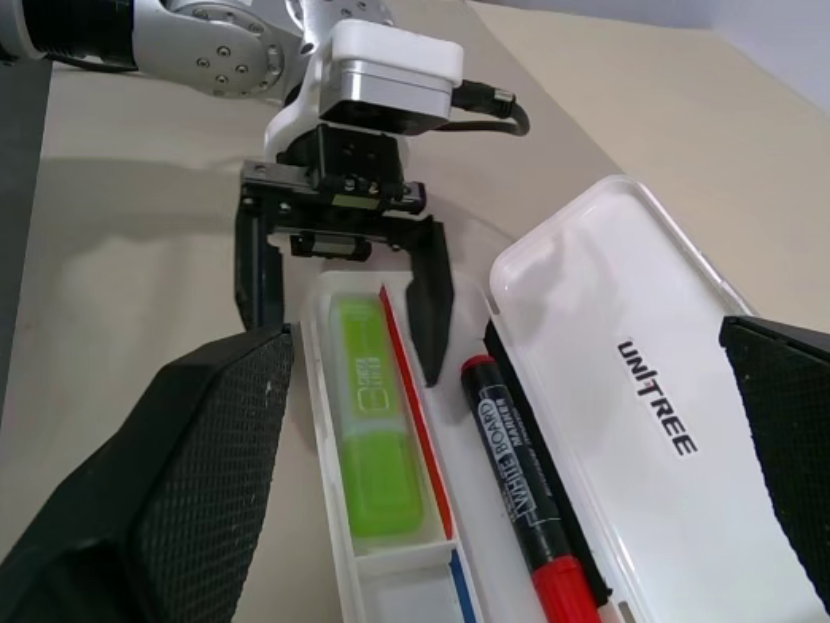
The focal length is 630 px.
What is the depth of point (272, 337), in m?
0.09
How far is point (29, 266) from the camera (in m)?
0.28
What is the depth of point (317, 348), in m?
0.28
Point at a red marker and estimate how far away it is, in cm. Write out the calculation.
Position in the image: (558, 580)
Opposite edges: (512, 522), (555, 506)
Apparent span = sqrt((555 - 512)^2 + (522 - 506)^2) = 46 px
Physical span: about 1.7 cm
Distance from the camera = focal length * physical span / apparent span = 630 * 1.7 / 46 = 23.3 cm
